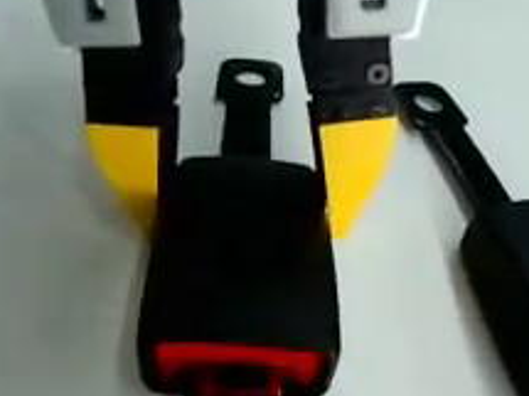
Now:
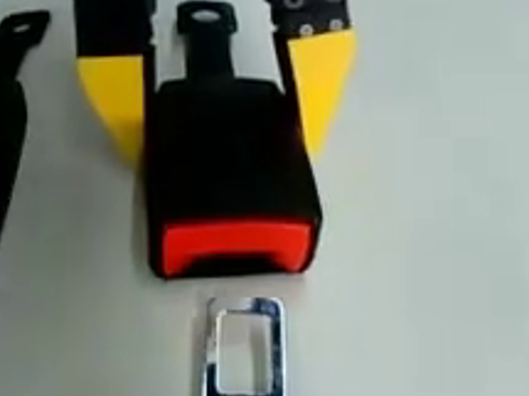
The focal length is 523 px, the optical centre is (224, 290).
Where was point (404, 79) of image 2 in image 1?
out of view
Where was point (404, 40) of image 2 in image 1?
out of view
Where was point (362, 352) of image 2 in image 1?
out of view
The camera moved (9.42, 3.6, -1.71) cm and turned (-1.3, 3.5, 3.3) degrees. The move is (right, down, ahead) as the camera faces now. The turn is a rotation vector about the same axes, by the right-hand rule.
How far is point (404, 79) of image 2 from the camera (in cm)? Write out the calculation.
Match in image 1: out of view, so can't triangulate
Estimated depth ≈ 22.3 cm
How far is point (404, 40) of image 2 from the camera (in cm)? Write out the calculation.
Match in image 1: out of view, so can't triangulate
Estimated depth ≈ 24.1 cm
